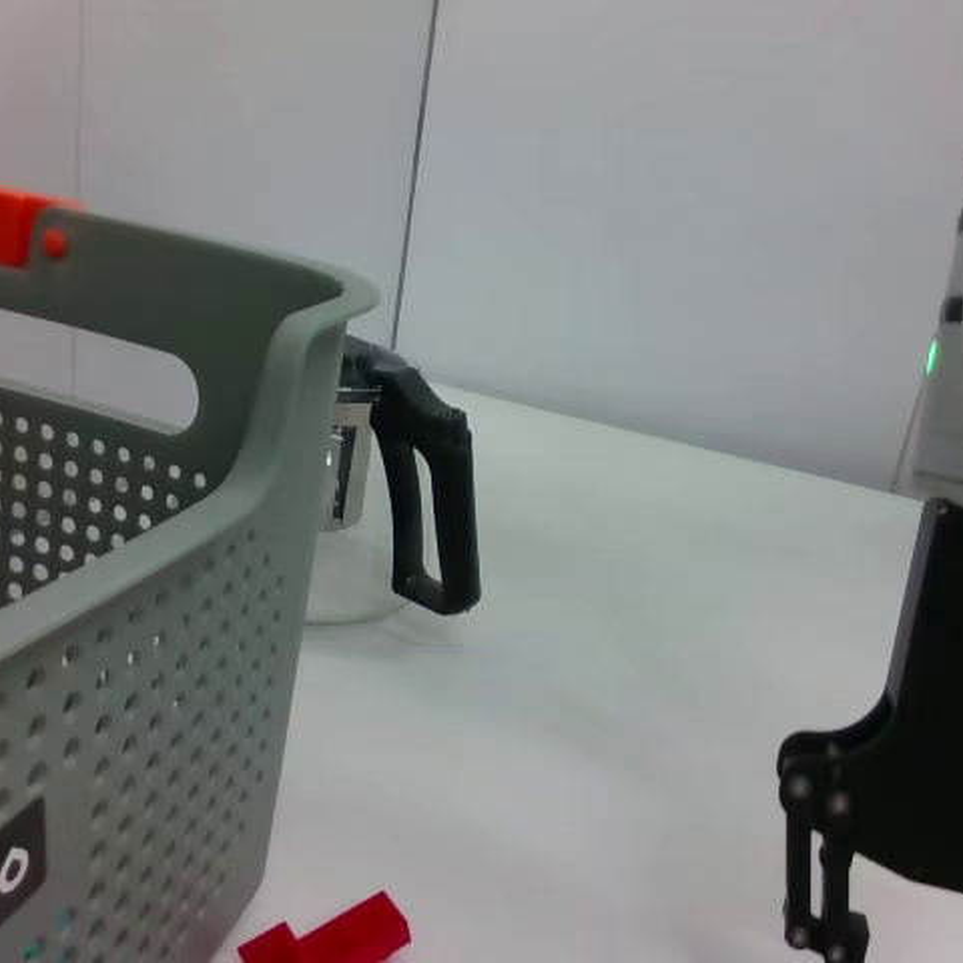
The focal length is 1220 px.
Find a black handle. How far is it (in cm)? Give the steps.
Pixel: (412, 420)
Endpoints: (404, 362), (449, 613)
Apparent span = sqrt((449 - 404)**2 + (613 - 362)**2) = 255 px
Actual span ~ 11.1 cm
Distance = focal length * actual span / apparent span = 1220 * 11.1 / 255 = 53.1 cm
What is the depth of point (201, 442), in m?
0.380
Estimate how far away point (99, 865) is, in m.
0.262
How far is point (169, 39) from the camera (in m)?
0.633
